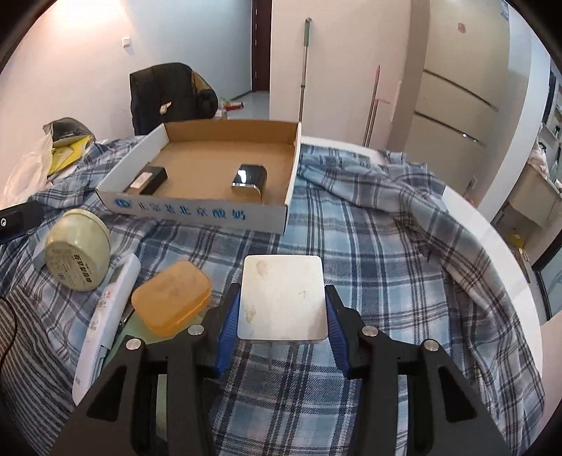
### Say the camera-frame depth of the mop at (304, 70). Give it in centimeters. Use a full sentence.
Relative to the camera, the mop at (304, 70) sits at a depth of 117.6 centimeters.

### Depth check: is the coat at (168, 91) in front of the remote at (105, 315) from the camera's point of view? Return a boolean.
False

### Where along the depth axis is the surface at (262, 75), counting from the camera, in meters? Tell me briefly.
The surface at (262, 75) sits 3.333 meters from the camera.

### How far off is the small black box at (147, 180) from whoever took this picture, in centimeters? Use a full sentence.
In camera coordinates, the small black box at (147, 180) has a depth of 23.2 centimeters.

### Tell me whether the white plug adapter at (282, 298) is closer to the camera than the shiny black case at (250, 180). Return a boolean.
True

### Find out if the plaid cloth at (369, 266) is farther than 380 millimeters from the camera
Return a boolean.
False

